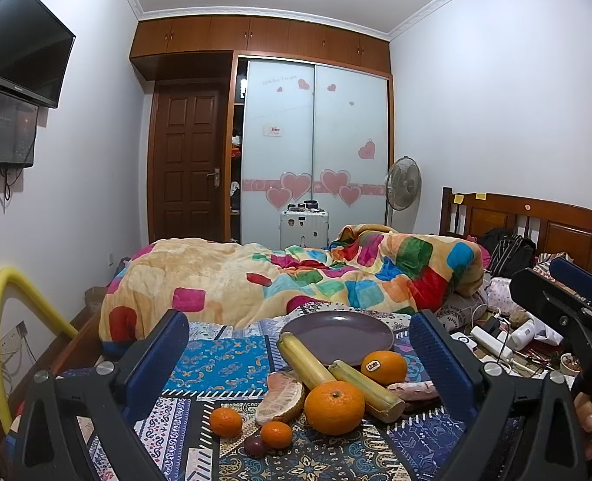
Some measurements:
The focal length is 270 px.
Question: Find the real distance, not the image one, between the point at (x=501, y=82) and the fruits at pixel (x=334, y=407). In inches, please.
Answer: 73.3 inches

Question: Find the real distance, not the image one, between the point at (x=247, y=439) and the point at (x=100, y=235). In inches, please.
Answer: 80.8 inches

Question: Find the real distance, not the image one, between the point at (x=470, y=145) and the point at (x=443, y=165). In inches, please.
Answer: 12.5 inches

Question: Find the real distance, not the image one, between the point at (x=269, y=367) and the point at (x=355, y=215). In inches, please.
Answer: 85.4 inches

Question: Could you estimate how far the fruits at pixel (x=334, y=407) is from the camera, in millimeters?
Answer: 233 millimeters

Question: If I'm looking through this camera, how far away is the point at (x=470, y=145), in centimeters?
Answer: 144.4 centimeters

